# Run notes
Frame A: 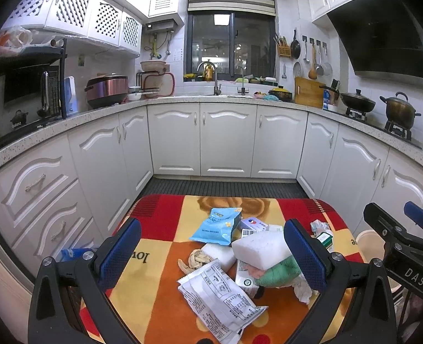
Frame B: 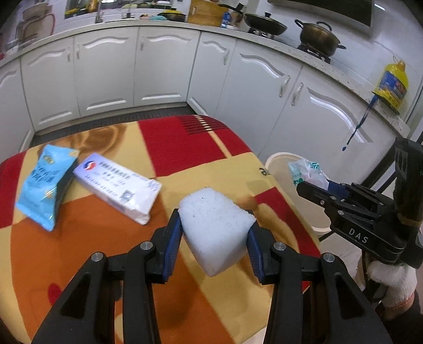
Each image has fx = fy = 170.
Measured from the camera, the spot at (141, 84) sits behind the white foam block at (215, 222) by 0.992 m.
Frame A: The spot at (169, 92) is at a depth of 1.726 m.
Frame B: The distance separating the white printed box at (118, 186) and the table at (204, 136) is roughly 0.187 m.
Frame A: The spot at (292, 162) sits 1.447 m from the camera.
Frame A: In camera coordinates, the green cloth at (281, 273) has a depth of 0.180 m.
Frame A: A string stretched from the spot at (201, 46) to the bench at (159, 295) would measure 2.203 m.
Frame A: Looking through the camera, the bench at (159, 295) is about 0.214 m away.
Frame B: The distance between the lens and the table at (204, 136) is 0.317 m.
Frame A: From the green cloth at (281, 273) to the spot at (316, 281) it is 0.152 m.
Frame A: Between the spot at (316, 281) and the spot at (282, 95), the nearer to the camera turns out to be the spot at (316, 281).
